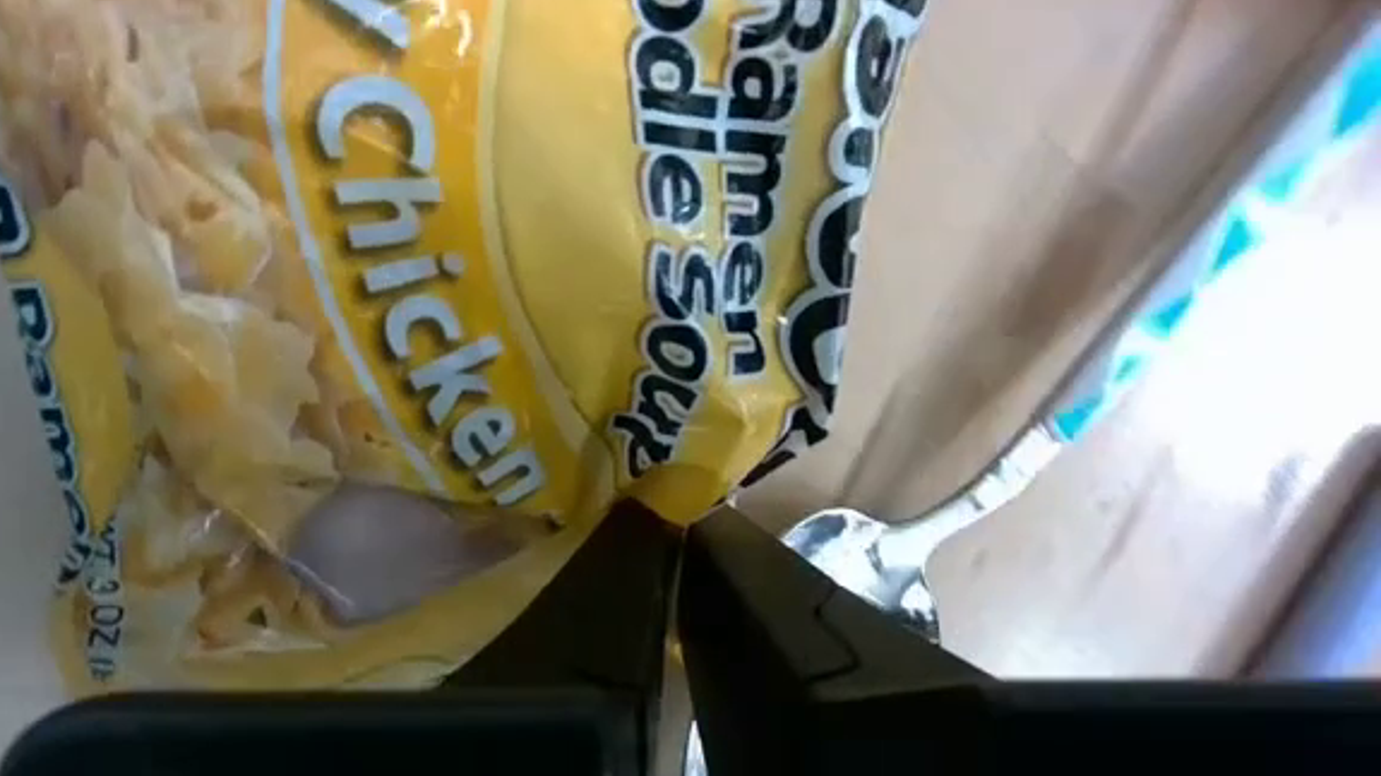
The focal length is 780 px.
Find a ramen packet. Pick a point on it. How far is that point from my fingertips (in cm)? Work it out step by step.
Where the fingertips would meet: at (685, 532), depth ~ 10.9 cm
Ramen packet: at (423, 215), depth ~ 8.5 cm
Forward = object depth - fingertip depth = 8.5 - 10.9 = -2.4 cm
Right of the fingertips ~ -3.1 cm
Down from the fingertips ~ -3.9 cm
Total distance = sqrt(forward**2 + right**2 + down**2) = sqrt((-2.4)**2 + (-3.1)**2 + (-3.9)**2) = 5.5 cm
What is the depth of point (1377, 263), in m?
0.154
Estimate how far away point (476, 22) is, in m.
0.079
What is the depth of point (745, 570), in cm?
7.9
